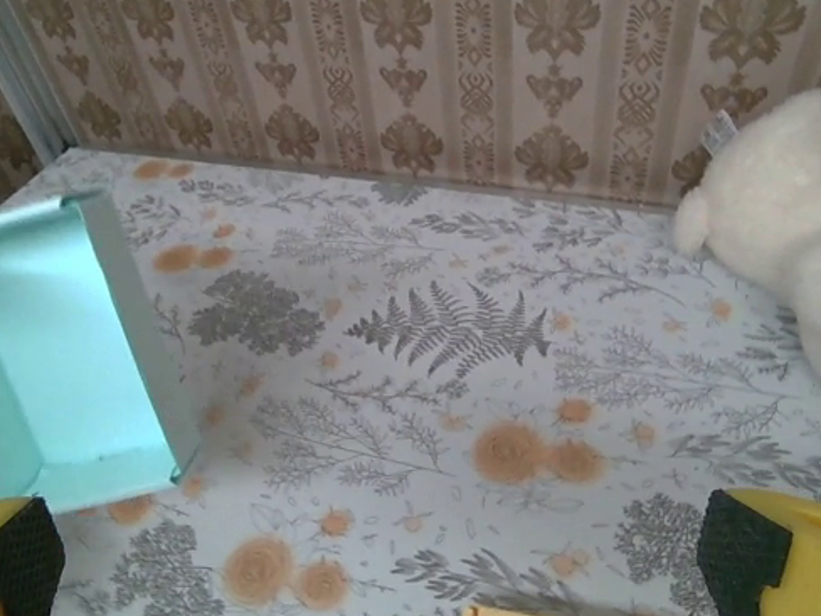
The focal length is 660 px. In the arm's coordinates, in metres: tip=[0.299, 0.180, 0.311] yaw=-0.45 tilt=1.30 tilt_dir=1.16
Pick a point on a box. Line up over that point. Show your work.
Box: at (4, 367)
Where the gripper would land: below the image
Error right in the image ≈ -0.231 m
Error up in the image ≈ 0.193 m
Image right, in the arm's axes = (cos(yaw), sin(yaw)) = (cos(-0.45), sin(-0.45)) = (0.900, -0.435)
Image up, in the arm's axes = (-sin(yaw), cos(yaw)) = (0.435, 0.900)
Move = error right × image right + error up × image up = -0.231 × (0.900, -0.435) + 0.193 × (0.435, 0.900) = (-0.124, 0.274) m
Goal = tip + move = (0.299, 0.180) + (-0.124, 0.274) = (0.175, 0.454) m
Distance to move = √((-0.124)² + 0.274²) = 0.301 m
Already lined up (within 0.02 m)? 0.301 ≥ 0.02, so no
